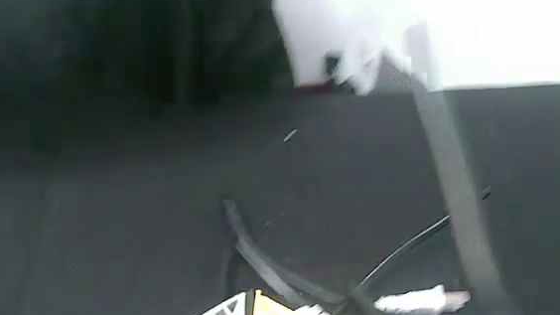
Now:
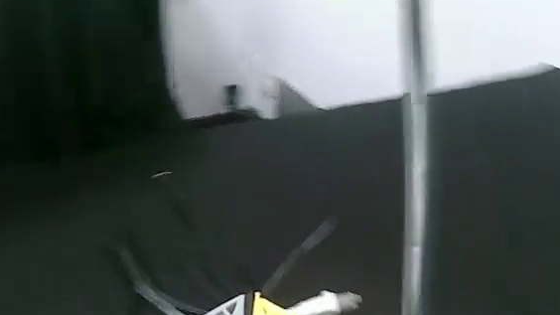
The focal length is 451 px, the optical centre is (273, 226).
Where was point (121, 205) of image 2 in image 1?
[231, 161]
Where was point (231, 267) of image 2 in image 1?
[335, 242]
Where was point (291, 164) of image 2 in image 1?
[405, 146]
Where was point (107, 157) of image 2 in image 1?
[220, 112]
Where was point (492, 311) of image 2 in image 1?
out of view
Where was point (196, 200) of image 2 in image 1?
[303, 168]
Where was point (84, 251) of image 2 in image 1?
[193, 201]
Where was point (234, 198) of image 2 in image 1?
[343, 172]
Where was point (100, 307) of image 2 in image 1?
[205, 258]
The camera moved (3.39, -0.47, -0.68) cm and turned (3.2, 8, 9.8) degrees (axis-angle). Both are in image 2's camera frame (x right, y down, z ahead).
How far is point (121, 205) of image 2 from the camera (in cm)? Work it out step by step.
Same point in image 1: (231, 161)
Lens distortion: small
Without the rotation = (231, 161) rotated by (-3.2, -8, -9.8) degrees = (158, 199)
Disparity in x = 158 - 121 = 37 px
Pixels from centre = 158 - 273 = -115 px
Depth = (focal length * move right - pixels from centre * move ahead) / disparity = (451 * 3.39 - (-115) * (-0.68)) / 37 = (1528.89 - 78.2) / 37 = 1450.69 / 37 = 39.2 cm
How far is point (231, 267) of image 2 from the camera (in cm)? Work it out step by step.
Same point in image 1: (335, 242)
Lens distortion: small
Without the rotation = (335, 242) rotated by (-3.2, -8, -9.8) degrees = (276, 262)
Disparity in x = 276 - 231 = 45 px
Pixels from centre = 276 - 273 = 3 px
Depth = (focal length * move right - pixels from centre * move ahead) / disparity = (451 * 3.39 - 3 * (-0.68)) / 45 = (1528.89 - (-2.04)) / 45 = 1530.93 / 45 = 34.0 cm
